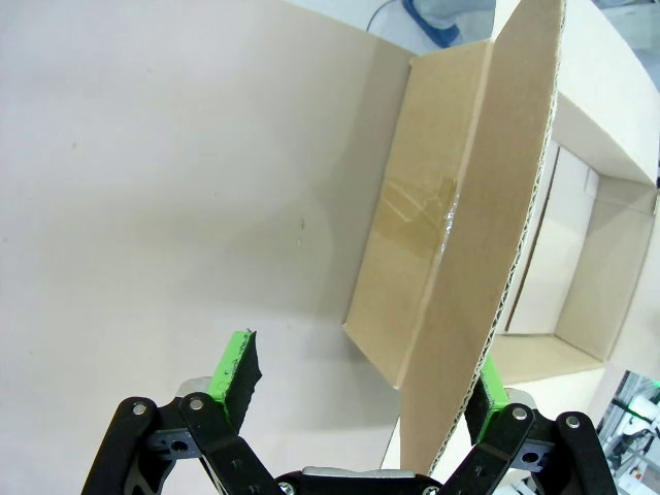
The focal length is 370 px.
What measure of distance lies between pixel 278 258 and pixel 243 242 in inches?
1.26

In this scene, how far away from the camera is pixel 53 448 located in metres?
0.268

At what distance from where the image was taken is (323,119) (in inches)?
11.24

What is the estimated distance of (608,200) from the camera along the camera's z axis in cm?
41.1

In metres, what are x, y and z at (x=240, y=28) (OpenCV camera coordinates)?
(-0.068, -0.170, 0.243)

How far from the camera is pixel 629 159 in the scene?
0.309 metres

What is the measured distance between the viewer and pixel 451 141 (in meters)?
0.232

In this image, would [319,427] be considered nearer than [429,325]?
No

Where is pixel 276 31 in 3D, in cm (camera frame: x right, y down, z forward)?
(-4.1, -17.1, 25.3)

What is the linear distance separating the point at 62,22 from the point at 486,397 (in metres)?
0.346

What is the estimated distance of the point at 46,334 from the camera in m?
0.247

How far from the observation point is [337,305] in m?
0.334

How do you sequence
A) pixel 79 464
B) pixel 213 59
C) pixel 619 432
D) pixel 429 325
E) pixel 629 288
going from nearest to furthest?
pixel 429 325 < pixel 213 59 < pixel 79 464 < pixel 629 288 < pixel 619 432

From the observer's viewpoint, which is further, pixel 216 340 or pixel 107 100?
pixel 216 340

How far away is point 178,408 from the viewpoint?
9.5 cm

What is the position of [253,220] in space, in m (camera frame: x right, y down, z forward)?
(-0.060, -0.026, 0.288)

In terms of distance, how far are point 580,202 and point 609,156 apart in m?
0.096

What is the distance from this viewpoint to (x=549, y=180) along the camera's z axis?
388mm

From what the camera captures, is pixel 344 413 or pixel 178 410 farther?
pixel 344 413

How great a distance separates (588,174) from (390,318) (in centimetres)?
37.0

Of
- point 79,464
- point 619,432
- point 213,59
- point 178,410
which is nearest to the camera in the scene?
point 178,410

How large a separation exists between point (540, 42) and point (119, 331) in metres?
0.334

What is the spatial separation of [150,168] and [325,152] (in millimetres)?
137
